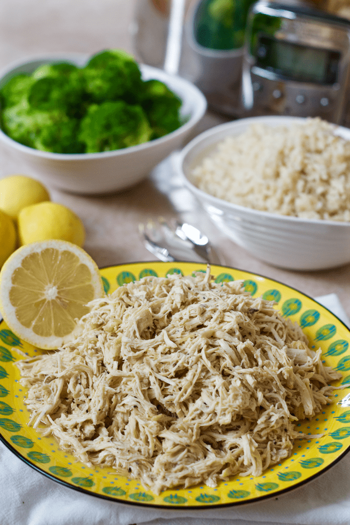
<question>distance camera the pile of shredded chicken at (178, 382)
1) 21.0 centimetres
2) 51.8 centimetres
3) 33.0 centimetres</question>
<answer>2</answer>
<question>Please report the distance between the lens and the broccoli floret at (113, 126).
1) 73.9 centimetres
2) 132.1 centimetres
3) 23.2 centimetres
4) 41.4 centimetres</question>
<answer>1</answer>
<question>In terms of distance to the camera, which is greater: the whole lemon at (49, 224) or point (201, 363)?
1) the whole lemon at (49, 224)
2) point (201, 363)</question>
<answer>1</answer>
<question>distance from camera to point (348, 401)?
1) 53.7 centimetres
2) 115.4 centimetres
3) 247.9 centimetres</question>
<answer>1</answer>
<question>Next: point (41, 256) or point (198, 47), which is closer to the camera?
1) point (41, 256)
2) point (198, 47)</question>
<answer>1</answer>
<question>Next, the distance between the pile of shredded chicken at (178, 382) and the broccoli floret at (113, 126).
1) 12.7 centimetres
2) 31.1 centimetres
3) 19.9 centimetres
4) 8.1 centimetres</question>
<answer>2</answer>
